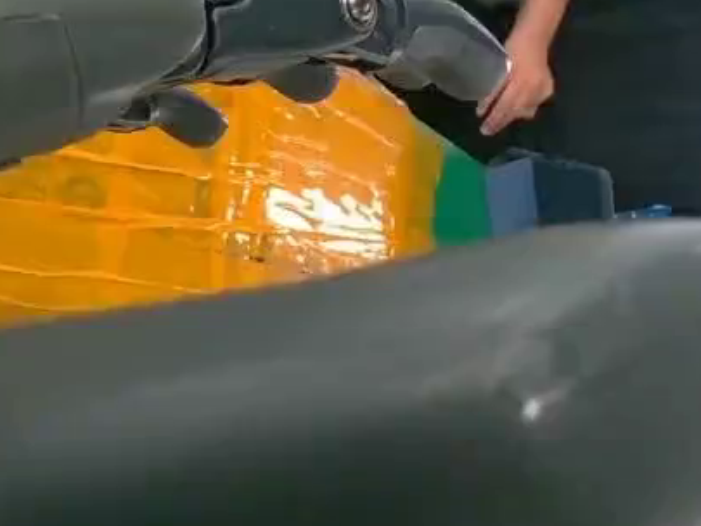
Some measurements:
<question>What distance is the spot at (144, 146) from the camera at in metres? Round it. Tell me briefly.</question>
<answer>Around 0.36 m.</answer>
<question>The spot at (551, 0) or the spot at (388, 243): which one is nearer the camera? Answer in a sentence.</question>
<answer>The spot at (388, 243) is closest.</answer>
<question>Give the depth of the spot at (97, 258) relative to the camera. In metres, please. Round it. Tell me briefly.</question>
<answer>Roughly 0.34 m.</answer>
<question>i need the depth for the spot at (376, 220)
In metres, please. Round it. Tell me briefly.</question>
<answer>Maybe 0.57 m.</answer>
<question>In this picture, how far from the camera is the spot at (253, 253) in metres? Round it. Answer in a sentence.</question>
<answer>I'd say 0.43 m.</answer>
